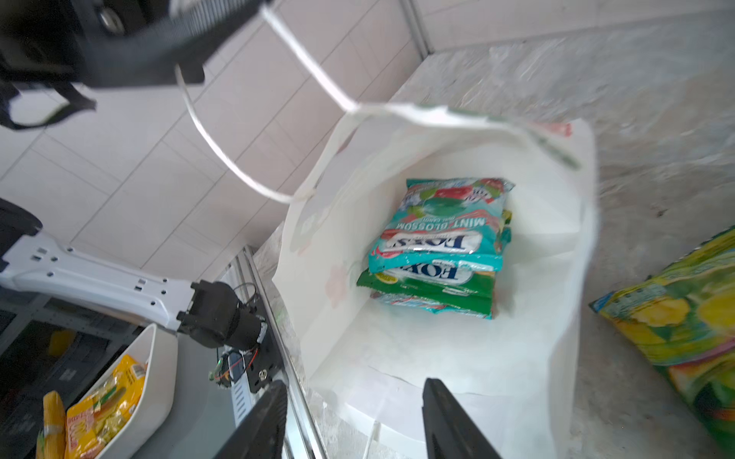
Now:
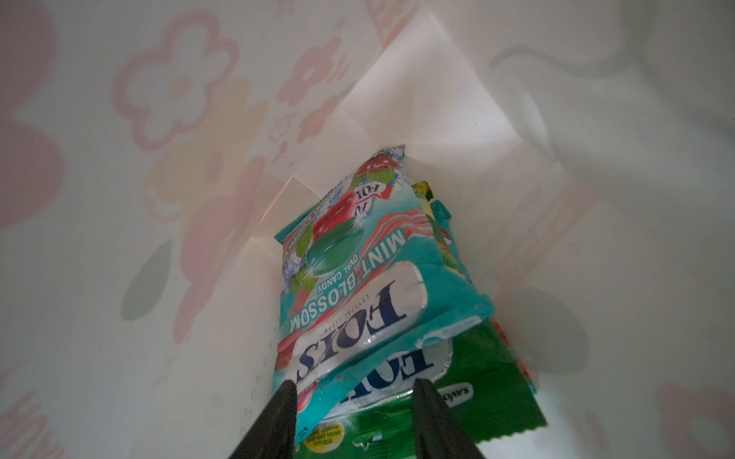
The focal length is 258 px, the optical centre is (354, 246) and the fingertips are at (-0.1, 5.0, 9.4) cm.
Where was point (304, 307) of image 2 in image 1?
[410, 222]
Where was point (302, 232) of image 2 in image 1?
[428, 188]
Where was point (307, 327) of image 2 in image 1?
[407, 231]
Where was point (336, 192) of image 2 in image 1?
[461, 181]
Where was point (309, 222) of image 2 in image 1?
[435, 185]
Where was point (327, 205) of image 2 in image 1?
[452, 184]
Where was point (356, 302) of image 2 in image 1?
[442, 234]
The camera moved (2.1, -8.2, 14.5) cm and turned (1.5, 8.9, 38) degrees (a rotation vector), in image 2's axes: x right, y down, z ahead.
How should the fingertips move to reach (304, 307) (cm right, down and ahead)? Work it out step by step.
Match in image 1: (410, 222)
Lens distortion: small
With the camera's turn undone = (410, 222) rotated by (-1.5, -8.9, -38) degrees = (348, 213)
Parallax in y = 213 - 307 = -94 px
Pixels from centre = 213 - 246 = -33 px
Depth = (focal length * move down - pixels from centre * move ahead) / parallax = (258 * (-8.2) - (-33) * 14.5) / (-94) = (-2115.6 - (-478.5)) / (-94) = -1637.1 / (-94) = 17.4 cm
Right of the camera ≈ -3.4 cm
Down from the camera ≈ 3.8 cm
Offset = (right, down, depth) - fingertips = (-3.4, 3.8, 17.4) - (-0.1, 5.0, 9.4) = (-3.3, -1.2, 8.0) cm
Between the fingers? no
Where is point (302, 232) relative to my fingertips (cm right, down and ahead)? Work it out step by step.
Match in image 1: (428, 188)
Lens distortion: small, but non-square pixels can throw off triangulation
Estimated depth ≈ 21.6 cm
Right of the camera = (x - centre x) * depth / focal length = (302 - 354) * 21.6 / 258 = -4.4 cm
Down from the camera = (y - centre y) * depth / focal length = (232 - 246) * 21.6 / 258 = -1.2 cm
Offset = (right, down, depth) - fingertips = (-4.4, -1.2, 21.6) - (-0.1, 5.0, 9.4) = (-4.3, -6.2, 12.2) cm
Between the fingers? no
